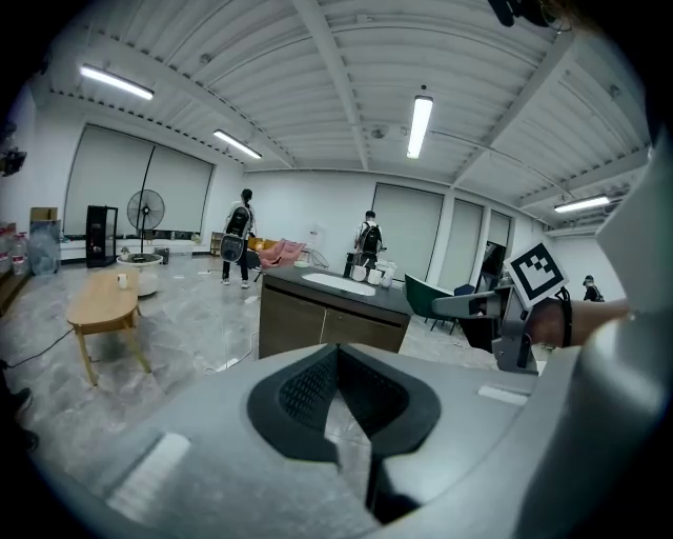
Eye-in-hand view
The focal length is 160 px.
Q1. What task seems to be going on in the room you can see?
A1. People wearing backpacks seem to be working around the room, possibly recording handling tasks with grippers, though the exact task isn't clear.

Q2. Report the depth value at point (299, 222). Round it. Tell me briefly.
A2. Point (299, 222) sits 13 feet from the camera.

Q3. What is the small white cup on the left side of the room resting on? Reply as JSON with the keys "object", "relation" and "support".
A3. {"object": "white cup", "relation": "on", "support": "wooden table"}

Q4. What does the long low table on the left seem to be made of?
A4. It seems to be made of light-coloured wood.

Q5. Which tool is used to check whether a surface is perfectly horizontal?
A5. A spirit level

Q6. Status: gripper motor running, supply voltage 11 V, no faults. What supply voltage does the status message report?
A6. The status message reports a supply voltage of 11 V.

Q7. Find the depth of point (471, 354). Round it. Tell me briefly.
A7. Point (471, 354) sits 5 feet from the camera.

